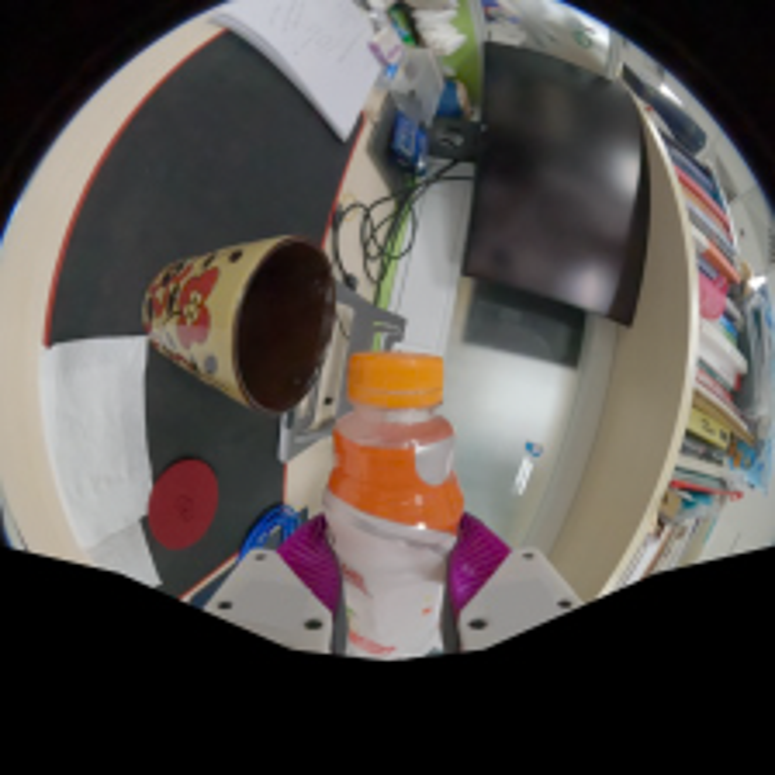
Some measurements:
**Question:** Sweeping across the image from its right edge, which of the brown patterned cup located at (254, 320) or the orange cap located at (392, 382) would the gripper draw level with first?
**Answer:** the orange cap

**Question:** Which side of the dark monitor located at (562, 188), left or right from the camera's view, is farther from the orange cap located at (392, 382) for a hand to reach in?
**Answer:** right

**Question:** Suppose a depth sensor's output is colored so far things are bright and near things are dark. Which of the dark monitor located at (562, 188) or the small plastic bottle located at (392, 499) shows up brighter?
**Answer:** the dark monitor

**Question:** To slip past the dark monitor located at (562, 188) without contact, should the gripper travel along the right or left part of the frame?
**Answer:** left

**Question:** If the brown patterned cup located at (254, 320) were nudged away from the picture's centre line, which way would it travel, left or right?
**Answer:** left

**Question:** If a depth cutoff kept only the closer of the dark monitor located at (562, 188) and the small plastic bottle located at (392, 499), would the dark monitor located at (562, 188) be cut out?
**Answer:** yes

